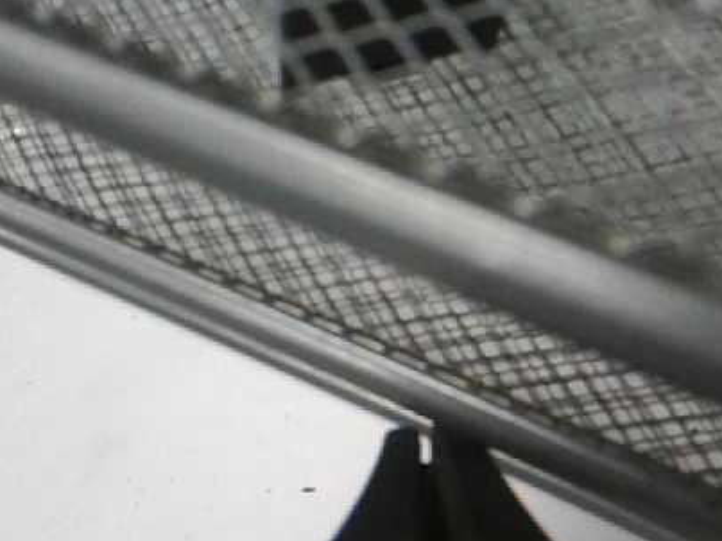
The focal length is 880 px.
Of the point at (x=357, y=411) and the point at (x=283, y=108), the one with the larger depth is the point at (x=357, y=411).
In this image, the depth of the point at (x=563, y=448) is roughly 14.2 centimetres.
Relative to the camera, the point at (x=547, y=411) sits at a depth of 20.7 centimetres.
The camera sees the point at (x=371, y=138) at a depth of 10.0 centimetres.
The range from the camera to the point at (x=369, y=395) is 20.8 centimetres.
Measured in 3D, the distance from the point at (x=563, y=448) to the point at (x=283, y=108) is 7.5 centimetres.
